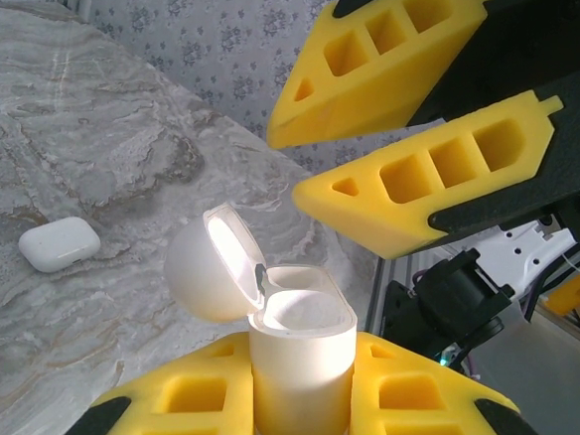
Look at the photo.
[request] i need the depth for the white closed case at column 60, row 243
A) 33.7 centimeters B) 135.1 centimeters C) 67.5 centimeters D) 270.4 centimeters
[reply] A) 33.7 centimeters
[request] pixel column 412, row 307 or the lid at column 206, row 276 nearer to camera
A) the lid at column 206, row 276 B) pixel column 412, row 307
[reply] A) the lid at column 206, row 276
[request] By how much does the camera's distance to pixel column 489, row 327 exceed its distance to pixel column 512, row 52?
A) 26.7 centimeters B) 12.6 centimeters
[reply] A) 26.7 centimeters
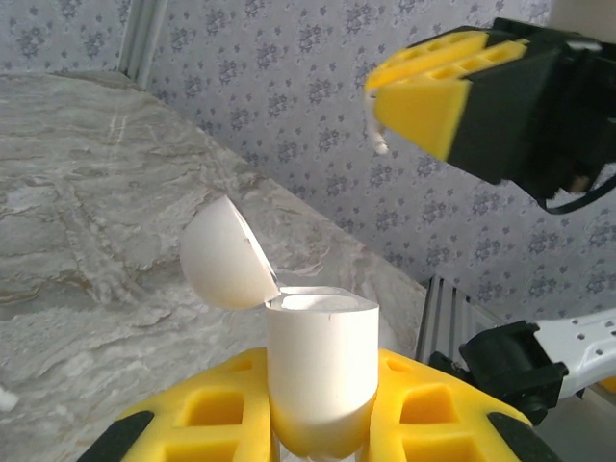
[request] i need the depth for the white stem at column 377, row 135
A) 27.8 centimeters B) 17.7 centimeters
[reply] B) 17.7 centimeters
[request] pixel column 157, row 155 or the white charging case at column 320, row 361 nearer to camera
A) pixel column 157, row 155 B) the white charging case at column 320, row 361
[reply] B) the white charging case at column 320, row 361
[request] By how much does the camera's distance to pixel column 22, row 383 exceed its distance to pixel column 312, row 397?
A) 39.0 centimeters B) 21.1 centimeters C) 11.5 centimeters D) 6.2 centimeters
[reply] B) 21.1 centimeters
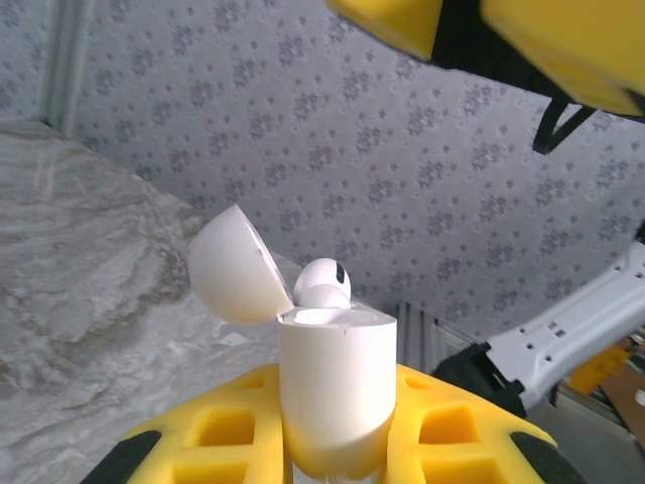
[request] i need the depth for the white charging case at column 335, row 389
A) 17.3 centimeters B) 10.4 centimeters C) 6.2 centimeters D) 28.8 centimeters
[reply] C) 6.2 centimeters
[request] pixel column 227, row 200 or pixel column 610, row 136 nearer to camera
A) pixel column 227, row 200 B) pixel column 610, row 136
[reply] B) pixel column 610, row 136
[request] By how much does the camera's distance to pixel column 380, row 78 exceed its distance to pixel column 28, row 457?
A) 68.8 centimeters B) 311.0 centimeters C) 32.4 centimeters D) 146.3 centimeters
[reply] C) 32.4 centimeters
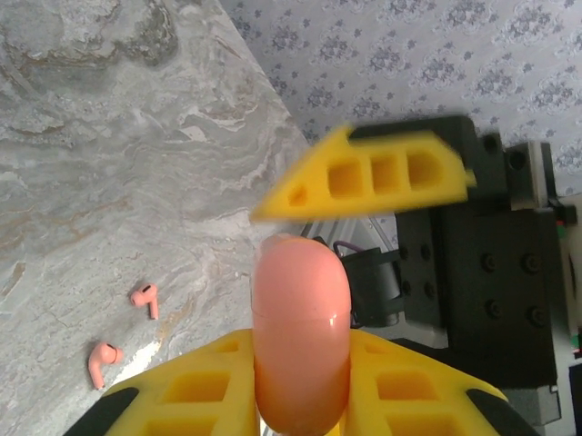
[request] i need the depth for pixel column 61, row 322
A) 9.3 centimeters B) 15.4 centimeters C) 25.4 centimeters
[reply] C) 25.4 centimeters
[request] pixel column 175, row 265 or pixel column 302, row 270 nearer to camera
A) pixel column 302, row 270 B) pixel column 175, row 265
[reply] A) pixel column 302, row 270
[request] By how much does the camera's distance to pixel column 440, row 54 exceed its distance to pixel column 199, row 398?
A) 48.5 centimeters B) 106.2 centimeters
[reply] A) 48.5 centimeters
